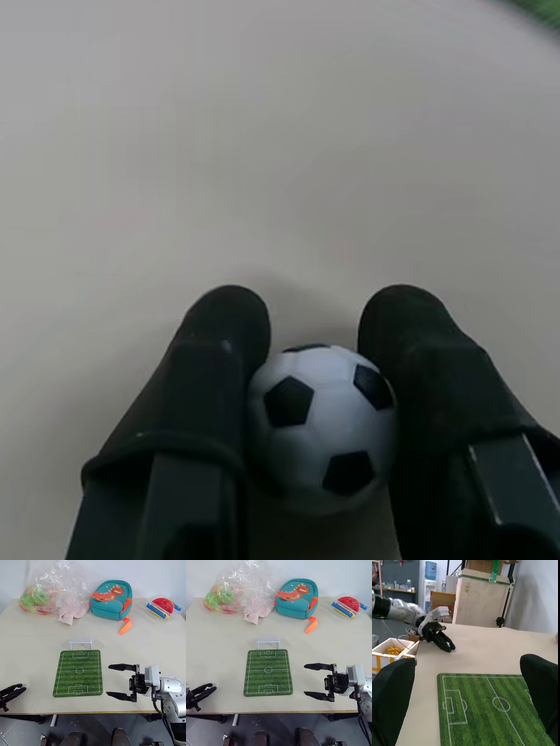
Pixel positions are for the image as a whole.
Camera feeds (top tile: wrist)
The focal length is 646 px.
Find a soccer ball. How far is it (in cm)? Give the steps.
Location: (318, 422)
Edge pixels: (322, 345), (322, 513)
Size in the image = 513 - 345 = 168 px
Physical size ≈ 2.0 cm
Depth = focal length * physical size / size in the image = 646 * 2.0 / 168 = 7.7 cm
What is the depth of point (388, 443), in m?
0.075
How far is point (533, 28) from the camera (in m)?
0.177
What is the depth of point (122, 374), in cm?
10.3
